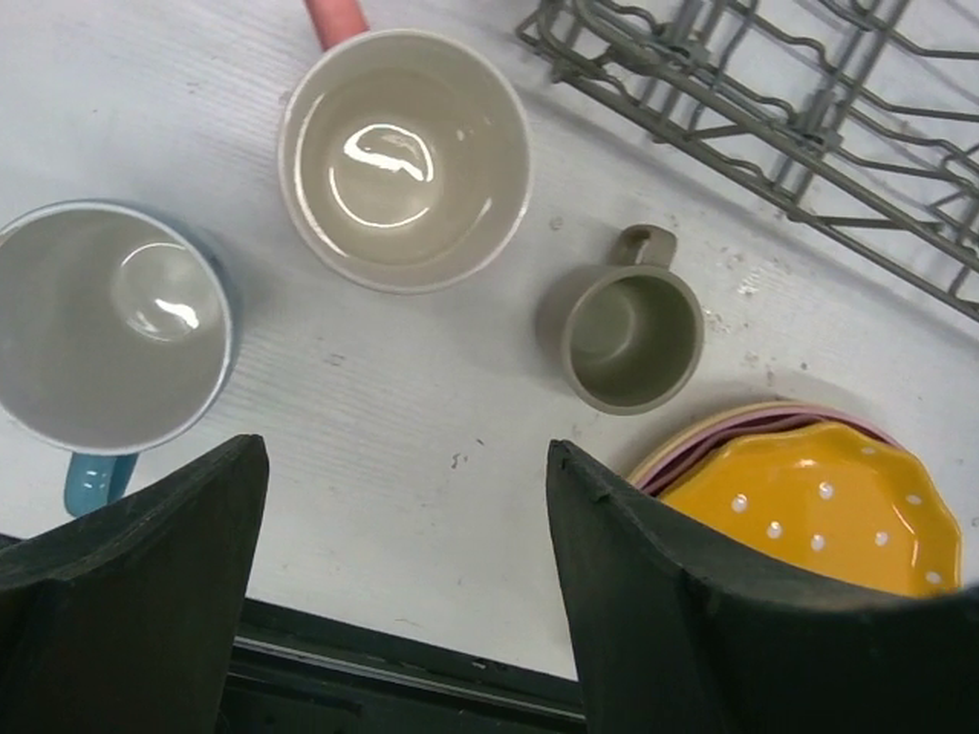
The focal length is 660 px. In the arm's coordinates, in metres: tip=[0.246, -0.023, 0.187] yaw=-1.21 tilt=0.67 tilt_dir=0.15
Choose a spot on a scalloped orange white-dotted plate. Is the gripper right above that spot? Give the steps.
Scalloped orange white-dotted plate: at (811, 493)
Spot straight below the gripper: (360, 324)
Gap right in the picture ≈ 0.225 m
Gap up in the picture ≈ -0.085 m
Picture right, in the arm's axes = (cos(yaw), sin(yaw)) = (cos(-1.21), sin(-1.21)) = (0.353, -0.936)
Picture up, in the arm's axes = (-sin(yaw), cos(yaw)) = (0.936, 0.353)
Move = gap right × picture right + gap up × picture up = 0.225 × (0.353, -0.936) + (-0.085) × (0.936, 0.353) = (0.000, -0.241) m
Goal = tip + move = (0.246, -0.023) + (0.000, -0.241) = (0.246, -0.264) m
Distance to move = √(0.000² + (-0.241)²) = 0.241 m
Lined up (within 0.02 m)? 0.241 ≥ 0.02, so no
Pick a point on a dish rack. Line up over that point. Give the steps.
Dish rack: at (897, 133)
Spot straight below the gripper: (360, 324)
Gap right in the picture ≈ 0.274 m
Gap up in the picture ≈ 0.094 m
Picture right, in the arm's axes = (cos(yaw), sin(yaw)) = (cos(-1.21), sin(-1.21)) = (0.353, -0.936)
Picture up, in the arm's axes = (-sin(yaw), cos(yaw)) = (0.936, 0.353)
Move = gap right × picture right + gap up × picture up = 0.274 × (0.353, -0.936) + 0.094 × (0.936, 0.353) = (0.185, -0.223) m
Goal = tip + move = (0.246, -0.023) + (0.185, -0.223) = (0.431, -0.246) m
Distance to move = √(0.185² + (-0.223)²) = 0.290 m
Lined up before the move (within 0.02 m)? 0.290 ≥ 0.02, so no
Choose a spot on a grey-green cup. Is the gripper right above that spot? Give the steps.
Grey-green cup: at (618, 309)
Spot straight below the gripper: (360, 324)
Gap right in the picture ≈ 0.127 m
Gap up in the picture ≈ 0.006 m
Picture right, in the arm's axes = (cos(yaw), sin(yaw)) = (cos(-1.21), sin(-1.21)) = (0.353, -0.936)
Picture up, in the arm's axes = (-sin(yaw), cos(yaw)) = (0.936, 0.353)
Move = gap right × picture right + gap up × picture up = 0.127 × (0.353, -0.936) + 0.006 × (0.936, 0.353) = (0.050, -0.117) m
Goal = tip + move = (0.246, -0.023) + (0.050, -0.117) = (0.296, -0.140) m
Distance to move = √(0.050² + (-0.117)²) = 0.127 m
Lined up (within 0.02 m)? 0.127 ≥ 0.02, so no
